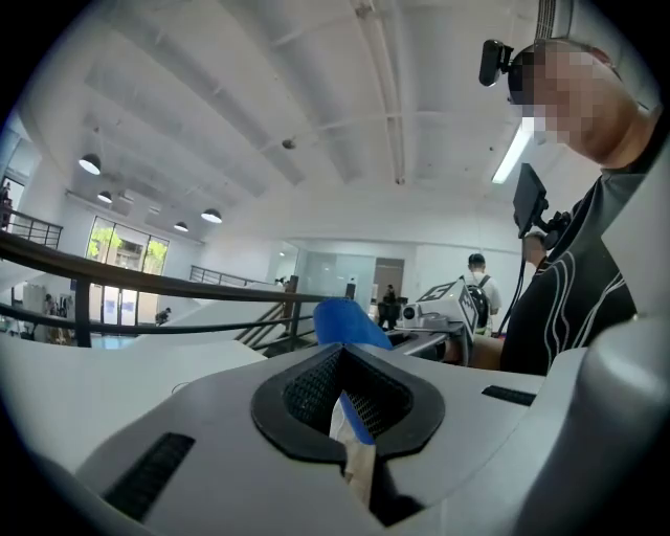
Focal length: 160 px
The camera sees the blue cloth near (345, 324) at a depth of 12.8 cm.
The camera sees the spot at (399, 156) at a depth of 233.9 cm.
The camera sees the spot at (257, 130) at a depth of 234.8 cm.
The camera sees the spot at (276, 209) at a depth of 405.0 cm.
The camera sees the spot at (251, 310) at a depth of 257.4 cm.
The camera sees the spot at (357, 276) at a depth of 499.9 cm.
